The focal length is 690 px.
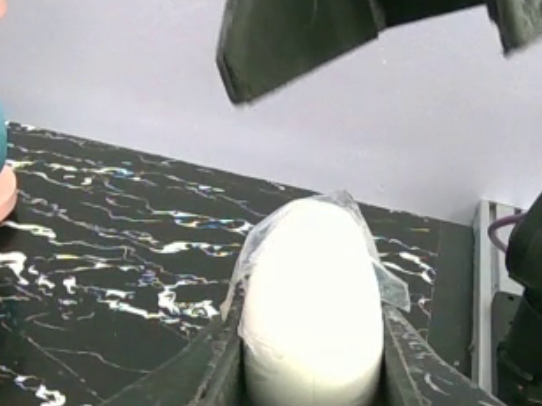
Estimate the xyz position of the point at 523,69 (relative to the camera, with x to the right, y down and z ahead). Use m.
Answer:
(0.272, -0.144, 0.727)

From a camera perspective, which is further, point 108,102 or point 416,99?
point 108,102

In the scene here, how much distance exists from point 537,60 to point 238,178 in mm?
347

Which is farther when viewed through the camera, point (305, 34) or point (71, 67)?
point (71, 67)

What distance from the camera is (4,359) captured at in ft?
1.536

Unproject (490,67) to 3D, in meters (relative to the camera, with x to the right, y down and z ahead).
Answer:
(0.237, -0.147, 0.734)

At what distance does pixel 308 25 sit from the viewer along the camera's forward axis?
180 millimetres

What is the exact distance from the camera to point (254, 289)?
11.6 centimetres

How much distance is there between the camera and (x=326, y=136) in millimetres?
805

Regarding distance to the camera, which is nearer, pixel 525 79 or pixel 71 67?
pixel 525 79

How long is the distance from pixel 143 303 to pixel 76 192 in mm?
196

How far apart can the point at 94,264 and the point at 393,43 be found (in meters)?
0.396

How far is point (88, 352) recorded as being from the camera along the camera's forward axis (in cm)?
48.5

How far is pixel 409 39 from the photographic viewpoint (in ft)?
2.435

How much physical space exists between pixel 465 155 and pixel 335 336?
70.9 cm

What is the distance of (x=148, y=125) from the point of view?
85.2 centimetres

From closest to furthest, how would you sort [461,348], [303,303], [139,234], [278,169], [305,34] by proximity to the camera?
1. [303,303]
2. [305,34]
3. [461,348]
4. [139,234]
5. [278,169]

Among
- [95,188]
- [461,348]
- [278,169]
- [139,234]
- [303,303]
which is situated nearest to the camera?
[303,303]

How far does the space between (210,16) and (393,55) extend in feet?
0.683

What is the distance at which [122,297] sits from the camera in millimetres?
547

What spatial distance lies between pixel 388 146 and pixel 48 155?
378mm

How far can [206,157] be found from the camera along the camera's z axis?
84.9 centimetres

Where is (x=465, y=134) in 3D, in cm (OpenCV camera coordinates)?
(22.1, -7.8, 76.9)
